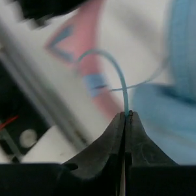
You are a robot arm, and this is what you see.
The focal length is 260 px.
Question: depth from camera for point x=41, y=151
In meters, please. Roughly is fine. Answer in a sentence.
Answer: The z-distance from the camera to point x=41, y=151 is 0.45 m.

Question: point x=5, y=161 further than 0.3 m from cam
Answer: yes

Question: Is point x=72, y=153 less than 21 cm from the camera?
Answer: no

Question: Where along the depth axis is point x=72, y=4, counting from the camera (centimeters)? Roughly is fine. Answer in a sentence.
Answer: The depth of point x=72, y=4 is 20 cm.

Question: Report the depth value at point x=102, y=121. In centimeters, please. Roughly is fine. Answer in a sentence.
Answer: The distance between the lens and point x=102, y=121 is 41 cm.

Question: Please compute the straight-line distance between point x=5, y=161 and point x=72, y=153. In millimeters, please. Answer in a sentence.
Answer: The distance of point x=5, y=161 from point x=72, y=153 is about 137 mm.

